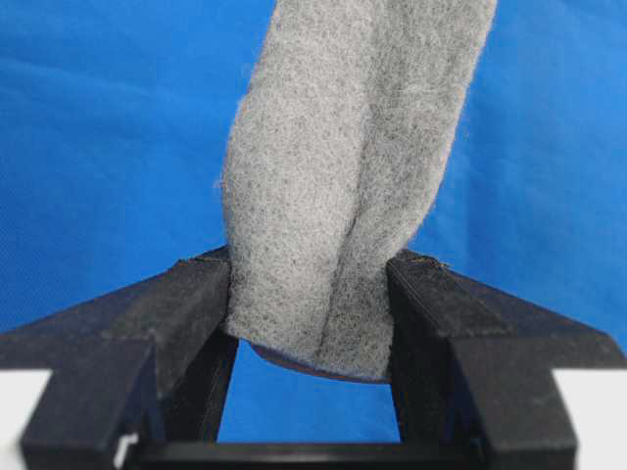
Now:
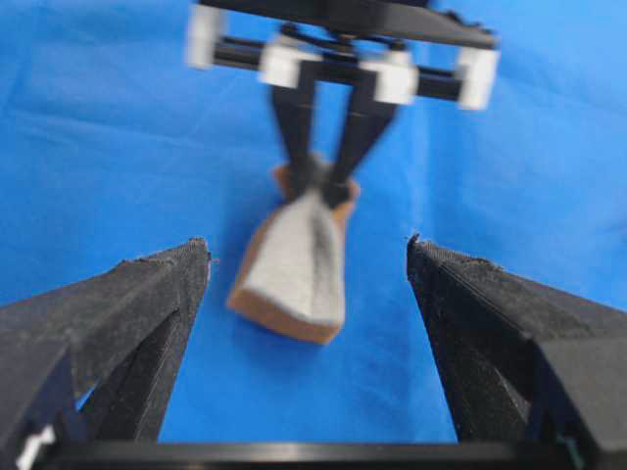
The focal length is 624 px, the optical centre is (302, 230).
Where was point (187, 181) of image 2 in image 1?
[167, 148]
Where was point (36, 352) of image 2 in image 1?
on the gripper
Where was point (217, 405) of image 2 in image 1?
hidden
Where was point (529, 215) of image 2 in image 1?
[594, 200]
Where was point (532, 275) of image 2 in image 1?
[590, 280]
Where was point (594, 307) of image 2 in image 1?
on the gripper
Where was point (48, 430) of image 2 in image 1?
on the gripper
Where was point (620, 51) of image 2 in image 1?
out of view
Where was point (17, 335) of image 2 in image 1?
on the gripper
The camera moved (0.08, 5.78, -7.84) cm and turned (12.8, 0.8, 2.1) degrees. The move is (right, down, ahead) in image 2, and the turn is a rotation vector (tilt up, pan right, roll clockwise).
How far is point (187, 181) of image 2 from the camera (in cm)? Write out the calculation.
Match in image 1: (167, 148)
Lens distortion: small
Corrected for the turn = (167, 148) rotated by (-12.8, -0.8, -2.1) degrees = (158, 293)
Parallax in y = 293 - 181 = 112 px
Pixels from centre = 293 - 230 = 63 px
Depth = (focal length * move down - pixels from centre * move ahead) / parallax = (624 * 5.78 - 63 * (-7.84)) / 112 = (3606.72 - (-493.92)) / 112 = 4100.64 / 112 = 36.6 cm
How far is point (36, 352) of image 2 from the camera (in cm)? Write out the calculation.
Match in image 1: it moves with the camera, so can't triangulate
Depth by eye: about 9.2 cm
